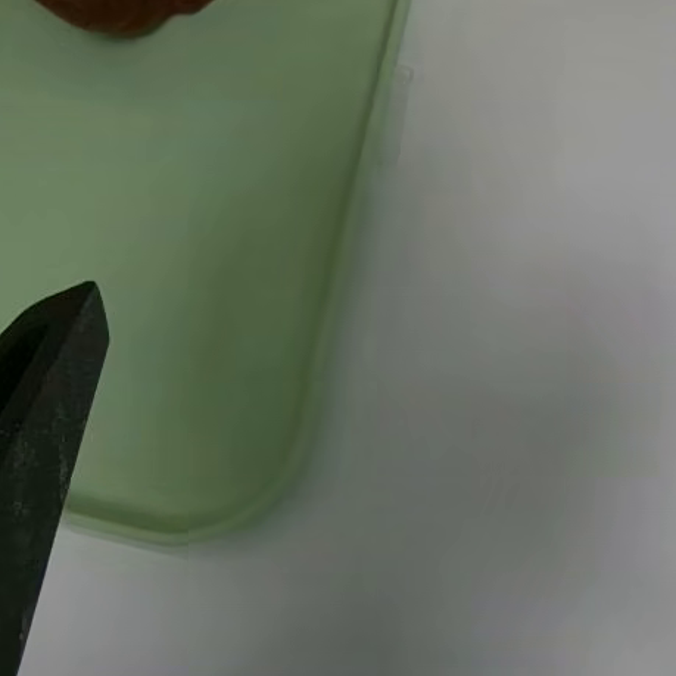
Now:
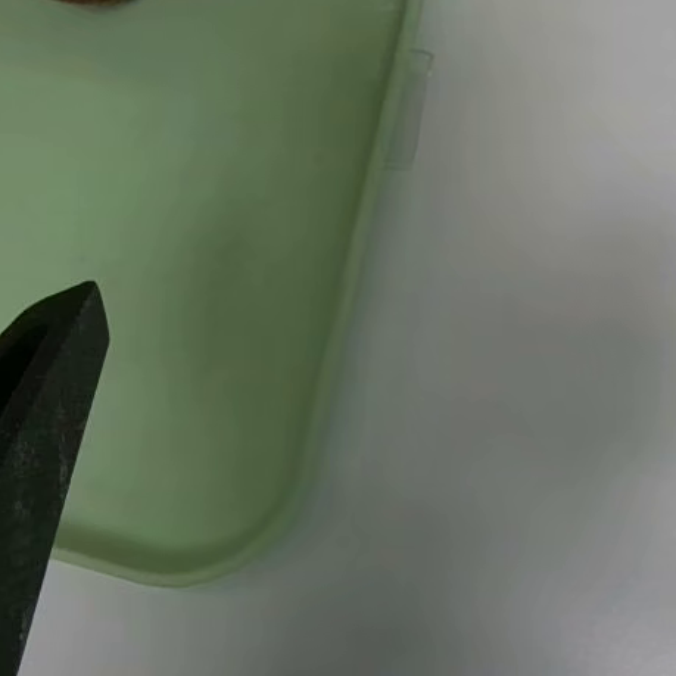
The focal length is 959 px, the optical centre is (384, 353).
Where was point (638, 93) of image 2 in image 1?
[592, 111]
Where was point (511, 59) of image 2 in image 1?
[481, 83]
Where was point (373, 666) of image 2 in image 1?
[360, 622]
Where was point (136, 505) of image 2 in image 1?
[142, 480]
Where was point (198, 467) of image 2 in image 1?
[199, 444]
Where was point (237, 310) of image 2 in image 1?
[237, 302]
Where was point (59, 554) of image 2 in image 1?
[70, 524]
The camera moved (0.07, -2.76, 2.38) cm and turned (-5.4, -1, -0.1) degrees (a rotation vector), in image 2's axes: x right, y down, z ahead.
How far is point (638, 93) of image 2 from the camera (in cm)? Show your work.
Match in image 1: (592, 111)
Lens distortion: small
Without the rotation = (592, 111) rotated by (5.4, 1, 0.1) degrees = (616, 11)
Parallax in y = 11 - 93 = -82 px
Pixels from centre = 11 - 353 = -342 px
Depth = (focal length × move down - pixels from centre × move ahead) / parallax = (959 × (-2.76) - (-342) × 2.38) / (-82) = (-2646.84 - (-813.96)) / (-82) = -1832.88 / (-82) = 22.4 cm
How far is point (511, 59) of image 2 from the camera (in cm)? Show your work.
Match in image 1: (481, 83)
Lens distortion: small
Without the rotation = (481, 83) rotated by (5.4, 1, 0.1) degrees = (502, -18)
Parallax in y = -18 - 59 = -77 px
Pixels from centre = -18 - 353 = -371 px
Depth = (focal length × move down - pixels from centre × move ahead) / parallax = (959 × (-2.76) - (-371) × 2.38) / (-77) = (-2646.84 - (-882.98)) / (-77) = -1763.86 / (-77) = 22.9 cm
